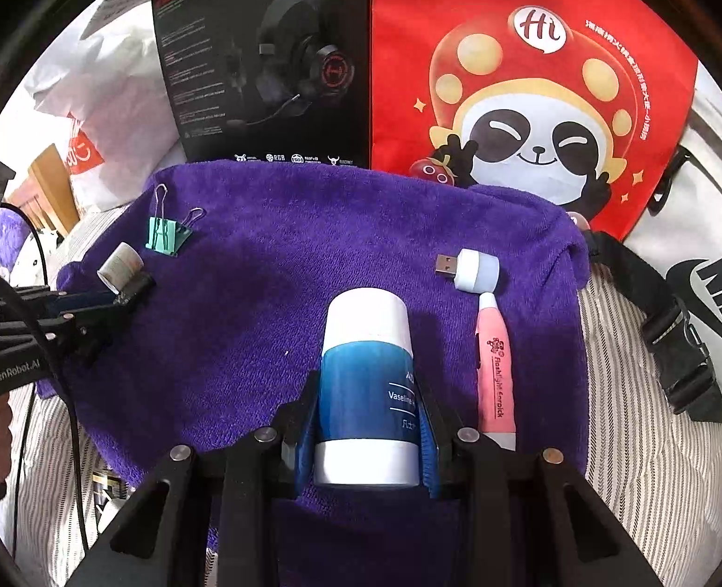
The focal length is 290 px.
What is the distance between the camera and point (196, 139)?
23.0cm

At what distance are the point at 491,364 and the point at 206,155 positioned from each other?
1.012ft

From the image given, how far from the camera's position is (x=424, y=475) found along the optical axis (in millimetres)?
73

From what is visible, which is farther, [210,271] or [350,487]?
[210,271]

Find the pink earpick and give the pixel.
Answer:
(494, 369)

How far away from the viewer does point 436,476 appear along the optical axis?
62 millimetres

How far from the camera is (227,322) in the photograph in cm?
14.8

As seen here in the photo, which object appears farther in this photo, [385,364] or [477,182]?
[477,182]

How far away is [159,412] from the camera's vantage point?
0.378 ft

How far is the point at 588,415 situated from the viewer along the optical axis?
3.15 inches

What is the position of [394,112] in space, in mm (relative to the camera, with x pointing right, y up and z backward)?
(22, 123, -166)

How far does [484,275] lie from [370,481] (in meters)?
0.113

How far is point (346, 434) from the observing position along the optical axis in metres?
0.079

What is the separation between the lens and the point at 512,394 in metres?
0.108

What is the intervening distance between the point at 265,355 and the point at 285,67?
0.205m

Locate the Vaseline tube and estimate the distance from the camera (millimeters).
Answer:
(366, 364), 94 millimeters

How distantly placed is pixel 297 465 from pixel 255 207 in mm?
187

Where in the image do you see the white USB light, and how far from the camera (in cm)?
(473,270), 14.1 cm

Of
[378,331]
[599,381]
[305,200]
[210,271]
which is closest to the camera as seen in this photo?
[378,331]

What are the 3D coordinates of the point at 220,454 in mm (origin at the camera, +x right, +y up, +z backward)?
(-40, -45, -66)
